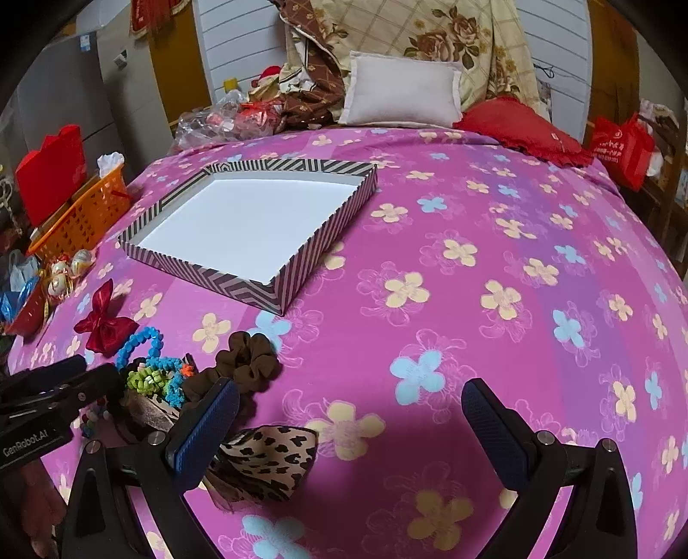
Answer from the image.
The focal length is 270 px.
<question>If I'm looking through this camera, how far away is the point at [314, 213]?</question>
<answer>29.8 cm</answer>
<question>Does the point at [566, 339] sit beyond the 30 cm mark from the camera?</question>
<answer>No</answer>
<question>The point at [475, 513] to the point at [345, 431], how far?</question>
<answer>9.6 cm</answer>
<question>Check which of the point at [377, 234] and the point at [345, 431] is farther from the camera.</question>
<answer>The point at [377, 234]</answer>
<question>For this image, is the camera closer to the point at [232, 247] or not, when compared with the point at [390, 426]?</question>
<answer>No</answer>
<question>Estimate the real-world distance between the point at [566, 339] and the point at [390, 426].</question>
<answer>16.4 cm</answer>
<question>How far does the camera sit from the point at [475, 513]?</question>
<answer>10.2 cm</answer>
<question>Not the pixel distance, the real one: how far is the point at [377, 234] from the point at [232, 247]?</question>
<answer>16.0 cm</answer>
